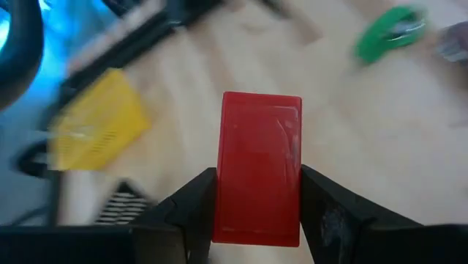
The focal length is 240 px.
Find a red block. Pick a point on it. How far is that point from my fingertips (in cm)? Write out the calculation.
Where the fingertips would meet: pixel (257, 175), depth ~ 11.0 cm
Red block: pixel (259, 165), depth ~ 9.7 cm
Ahead = object depth - fingertip depth = 9.7 - 11.0 = -1.3 cm
Right of the fingertips ~ 0.0 cm
Down from the fingertips ~ -0.6 cm
Total distance = sqrt(ahead**2 + right**2 + down**2) = sqrt((-1.3)**2 + 0.0**2 + (-0.6)**2) = 1.4 cm
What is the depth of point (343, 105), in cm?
26.4
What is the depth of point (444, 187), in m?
0.198
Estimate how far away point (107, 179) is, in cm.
37.6
